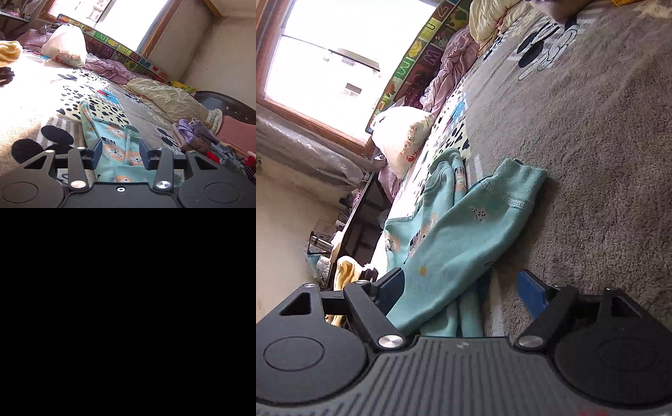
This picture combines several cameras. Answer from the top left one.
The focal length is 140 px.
**Checking: how far is the cream quilt at pixel [166, 101] from my camera right now (cm)? Just the number.**
116.2

**Tell me the distance from the camera to the alphabet-printed board at pixel [120, 48]. Measure in cm. Just the number.**
171.4

**What's the distance from my viewpoint to the pink pillow at pixel [240, 135] (cm)? Just the number.**
95.9

**Less than 80 cm from the camera: is that where the point at [224, 136] is? Return a boolean.**
False

